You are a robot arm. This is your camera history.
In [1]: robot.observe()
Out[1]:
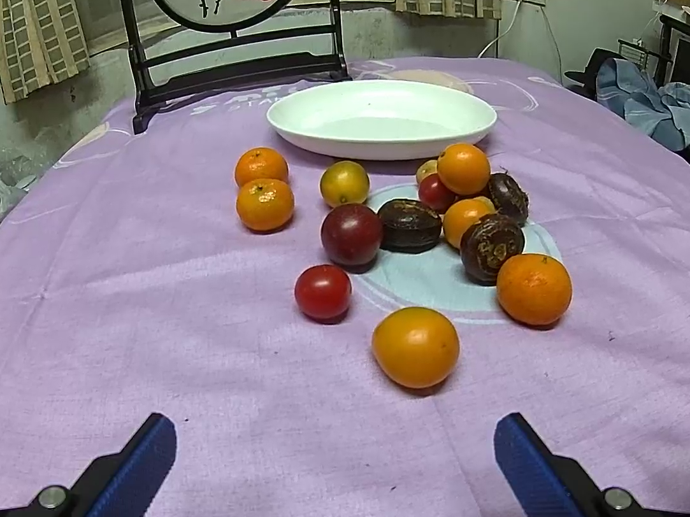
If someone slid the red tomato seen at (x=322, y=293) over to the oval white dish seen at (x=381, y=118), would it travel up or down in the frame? up
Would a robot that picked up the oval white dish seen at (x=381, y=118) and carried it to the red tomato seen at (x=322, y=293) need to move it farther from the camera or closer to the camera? closer
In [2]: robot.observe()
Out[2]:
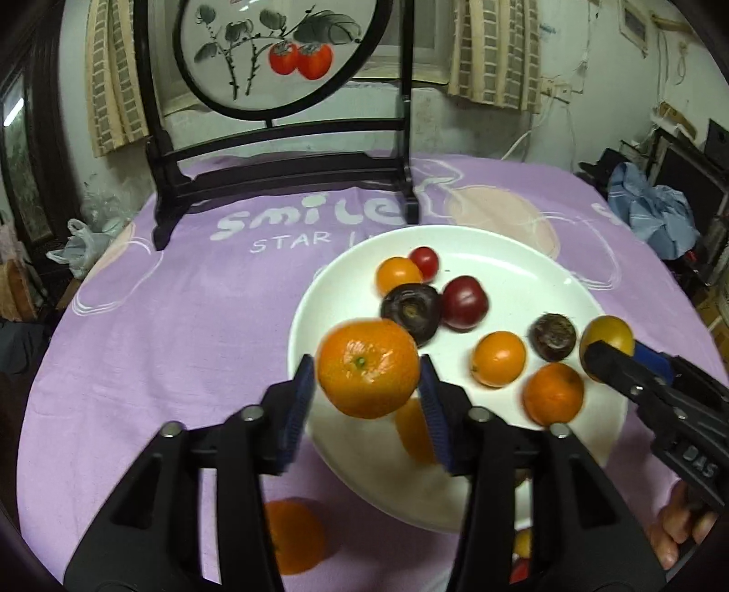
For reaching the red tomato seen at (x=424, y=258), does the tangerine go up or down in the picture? up
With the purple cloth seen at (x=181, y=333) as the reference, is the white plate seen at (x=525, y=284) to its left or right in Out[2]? right
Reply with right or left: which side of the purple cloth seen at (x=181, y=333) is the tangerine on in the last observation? right
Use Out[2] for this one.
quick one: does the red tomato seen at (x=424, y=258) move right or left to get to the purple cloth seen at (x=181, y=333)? left
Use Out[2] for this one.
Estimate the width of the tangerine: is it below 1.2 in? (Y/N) N
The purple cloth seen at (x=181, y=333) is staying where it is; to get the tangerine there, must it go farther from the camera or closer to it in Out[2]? farther
